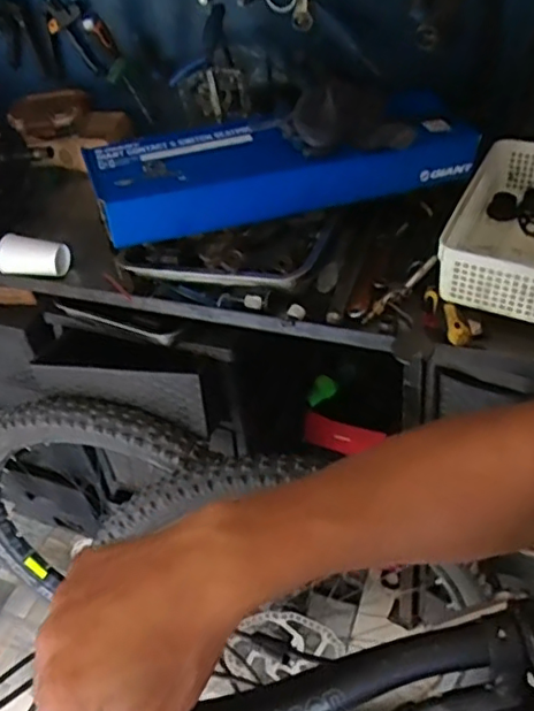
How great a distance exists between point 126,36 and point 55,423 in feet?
2.20

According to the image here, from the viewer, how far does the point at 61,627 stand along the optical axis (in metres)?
0.33

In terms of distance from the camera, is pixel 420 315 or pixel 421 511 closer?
pixel 421 511

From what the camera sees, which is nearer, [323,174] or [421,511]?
[421,511]

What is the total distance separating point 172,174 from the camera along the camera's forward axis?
0.84m

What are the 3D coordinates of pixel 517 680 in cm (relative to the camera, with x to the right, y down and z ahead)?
(13.1, 17.0, 35.9)

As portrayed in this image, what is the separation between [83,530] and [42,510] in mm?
126

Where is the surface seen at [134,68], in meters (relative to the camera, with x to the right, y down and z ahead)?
(-0.235, -0.507, 1.147)

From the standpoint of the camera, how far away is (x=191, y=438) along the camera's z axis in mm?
1058

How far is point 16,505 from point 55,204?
2.916 feet

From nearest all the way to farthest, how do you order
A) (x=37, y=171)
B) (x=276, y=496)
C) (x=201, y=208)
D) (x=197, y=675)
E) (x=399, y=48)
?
1. (x=197, y=675)
2. (x=276, y=496)
3. (x=201, y=208)
4. (x=399, y=48)
5. (x=37, y=171)

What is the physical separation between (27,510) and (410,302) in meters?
1.25

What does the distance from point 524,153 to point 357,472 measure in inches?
31.31

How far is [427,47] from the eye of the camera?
0.99m

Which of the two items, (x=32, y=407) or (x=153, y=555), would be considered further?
(x=32, y=407)

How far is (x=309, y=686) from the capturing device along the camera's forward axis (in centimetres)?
38.4

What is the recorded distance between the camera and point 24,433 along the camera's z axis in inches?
42.90

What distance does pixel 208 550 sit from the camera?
333 millimetres

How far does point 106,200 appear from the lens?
30.95 inches

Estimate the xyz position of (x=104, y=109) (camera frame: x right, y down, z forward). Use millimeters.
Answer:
(-310, -468, 1239)

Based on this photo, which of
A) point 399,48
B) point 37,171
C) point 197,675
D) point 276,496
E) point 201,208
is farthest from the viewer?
point 37,171

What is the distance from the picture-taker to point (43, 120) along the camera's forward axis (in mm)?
1163

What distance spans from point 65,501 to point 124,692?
1.27 metres
